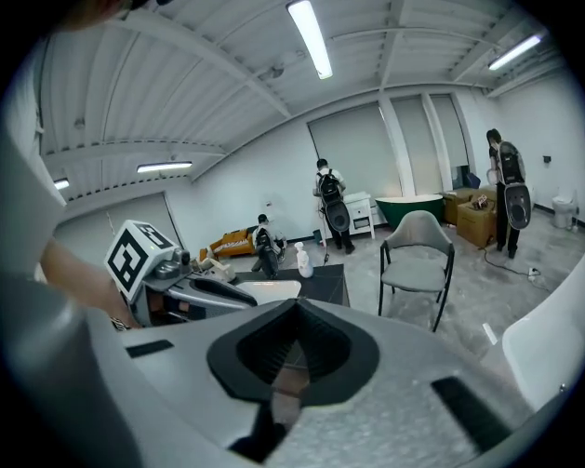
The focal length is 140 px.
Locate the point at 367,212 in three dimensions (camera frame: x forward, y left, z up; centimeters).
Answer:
(222.9, -129.8, 36.5)

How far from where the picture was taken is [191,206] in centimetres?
425.1

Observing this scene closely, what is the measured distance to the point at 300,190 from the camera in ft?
10.03

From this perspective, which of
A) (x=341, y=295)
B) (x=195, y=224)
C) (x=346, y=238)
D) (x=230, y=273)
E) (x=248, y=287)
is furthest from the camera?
(x=195, y=224)

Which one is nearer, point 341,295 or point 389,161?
point 341,295

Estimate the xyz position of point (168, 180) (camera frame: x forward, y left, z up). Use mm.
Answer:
(3551, 4049, 1730)

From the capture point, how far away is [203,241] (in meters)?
4.57

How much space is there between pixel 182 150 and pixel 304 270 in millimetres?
3347

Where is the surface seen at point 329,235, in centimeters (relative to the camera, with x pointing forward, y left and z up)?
(260.8, -70.5, -3.6)

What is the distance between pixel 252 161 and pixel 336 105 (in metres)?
2.30

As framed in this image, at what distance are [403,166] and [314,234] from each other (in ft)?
7.41

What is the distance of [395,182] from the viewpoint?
239.8cm

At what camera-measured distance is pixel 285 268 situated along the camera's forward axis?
7.729ft

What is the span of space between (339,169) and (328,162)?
28.7 centimetres

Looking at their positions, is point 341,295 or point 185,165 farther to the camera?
point 185,165

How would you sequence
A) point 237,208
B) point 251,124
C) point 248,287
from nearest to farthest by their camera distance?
point 248,287 → point 251,124 → point 237,208

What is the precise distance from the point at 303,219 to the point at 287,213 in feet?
1.34

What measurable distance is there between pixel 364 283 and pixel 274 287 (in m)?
1.24

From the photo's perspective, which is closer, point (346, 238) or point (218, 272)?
point (218, 272)

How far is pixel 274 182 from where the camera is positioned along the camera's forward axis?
319.7 centimetres

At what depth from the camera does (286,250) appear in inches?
122.85

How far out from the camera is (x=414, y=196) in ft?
6.96

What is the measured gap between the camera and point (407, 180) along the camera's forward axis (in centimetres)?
216.8
